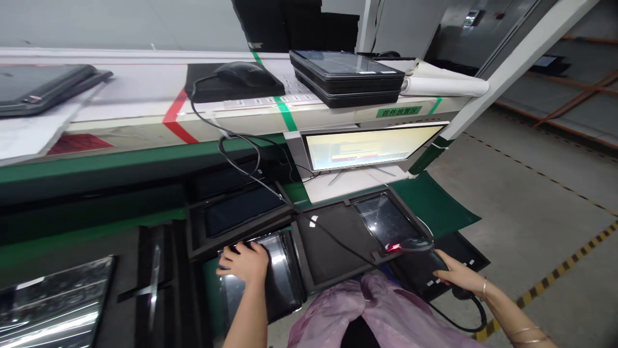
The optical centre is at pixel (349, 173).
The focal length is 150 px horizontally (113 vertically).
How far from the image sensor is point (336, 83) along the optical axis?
9.70 inches

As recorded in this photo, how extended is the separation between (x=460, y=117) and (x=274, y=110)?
1.625 feet

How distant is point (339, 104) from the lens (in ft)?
0.909

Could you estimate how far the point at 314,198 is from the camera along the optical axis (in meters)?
0.615

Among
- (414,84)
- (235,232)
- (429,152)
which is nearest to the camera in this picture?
(414,84)

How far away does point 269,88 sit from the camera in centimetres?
28.5

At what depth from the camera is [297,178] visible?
2.226 feet

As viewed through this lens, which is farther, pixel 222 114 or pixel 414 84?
pixel 414 84

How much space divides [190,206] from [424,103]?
832 mm

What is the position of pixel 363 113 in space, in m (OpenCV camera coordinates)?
(0.030, -0.167, 0.319)

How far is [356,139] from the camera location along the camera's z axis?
444 millimetres

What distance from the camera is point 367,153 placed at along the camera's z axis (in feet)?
1.839

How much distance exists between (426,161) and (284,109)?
0.584 meters

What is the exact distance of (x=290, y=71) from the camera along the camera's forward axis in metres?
0.434

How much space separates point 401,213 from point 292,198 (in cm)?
43.7

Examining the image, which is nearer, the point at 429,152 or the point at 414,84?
the point at 414,84

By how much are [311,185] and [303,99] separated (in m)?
0.448

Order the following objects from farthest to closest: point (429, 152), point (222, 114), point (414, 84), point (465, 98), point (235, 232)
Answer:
point (429, 152) → point (235, 232) → point (465, 98) → point (414, 84) → point (222, 114)

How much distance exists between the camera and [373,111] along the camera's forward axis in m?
0.327

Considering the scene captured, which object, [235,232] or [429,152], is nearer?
[235,232]

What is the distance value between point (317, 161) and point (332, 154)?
7.0cm

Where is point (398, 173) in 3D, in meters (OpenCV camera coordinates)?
(0.239, -0.006, 0.749)

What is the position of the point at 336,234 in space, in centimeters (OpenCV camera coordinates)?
(-4.4, 28.0, 53.7)
